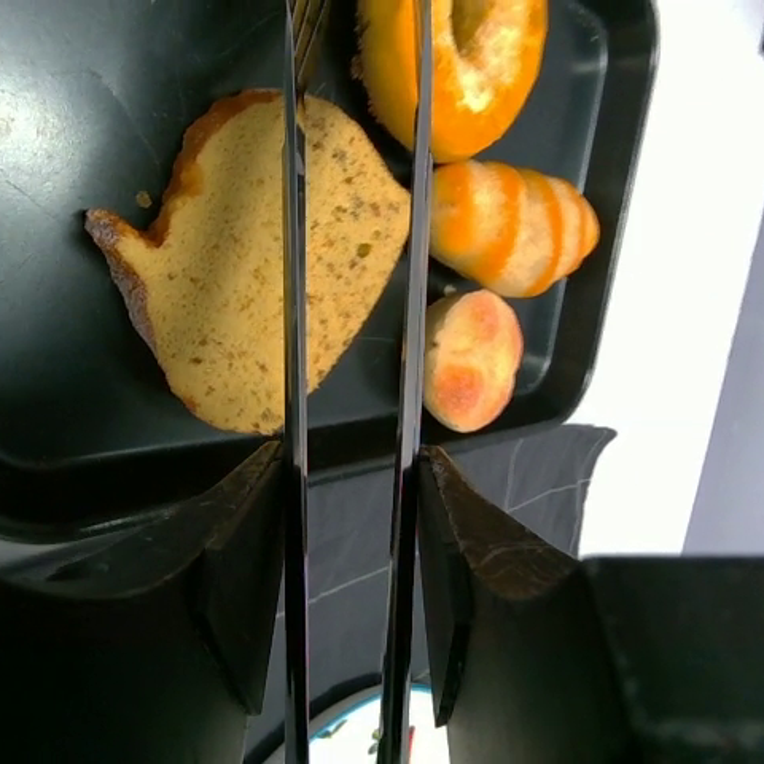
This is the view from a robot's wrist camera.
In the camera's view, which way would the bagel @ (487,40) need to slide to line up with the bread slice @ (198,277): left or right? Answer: Left
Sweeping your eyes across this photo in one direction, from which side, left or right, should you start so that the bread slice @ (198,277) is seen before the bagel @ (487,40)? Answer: Left
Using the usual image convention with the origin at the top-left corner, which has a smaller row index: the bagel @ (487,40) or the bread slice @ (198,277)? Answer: The bagel
